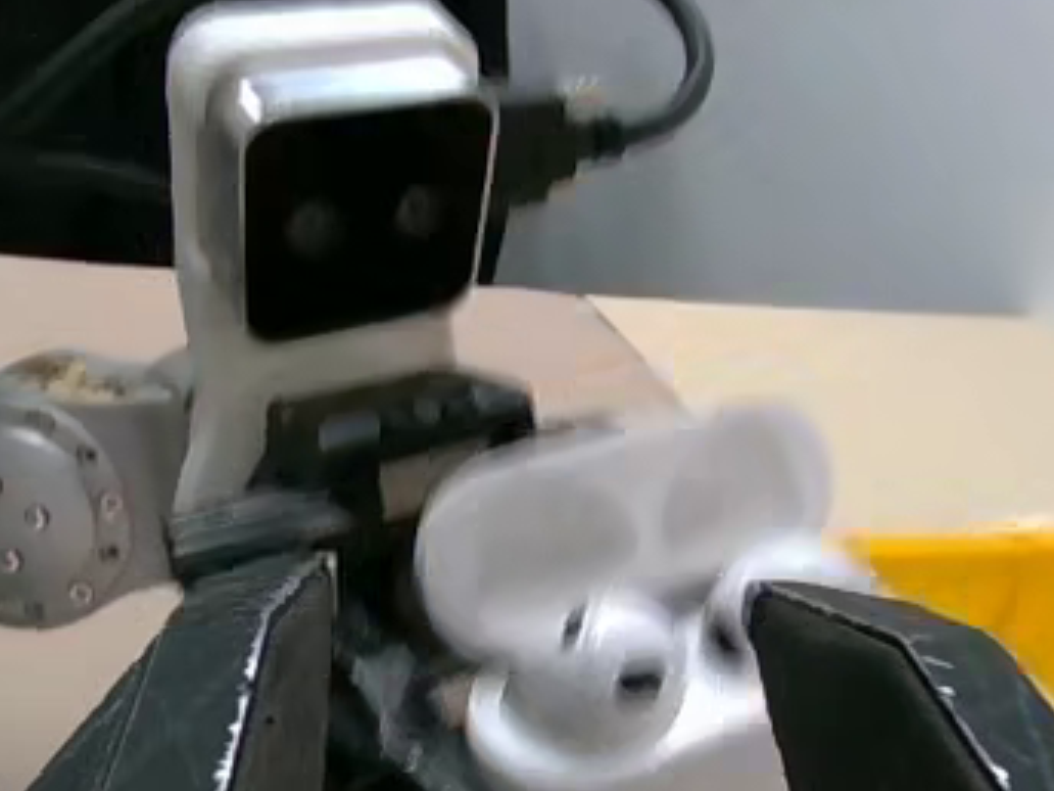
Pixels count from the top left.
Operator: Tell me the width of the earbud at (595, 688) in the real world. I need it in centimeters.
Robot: 1.8 centimeters
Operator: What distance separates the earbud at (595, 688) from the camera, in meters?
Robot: 0.124 meters
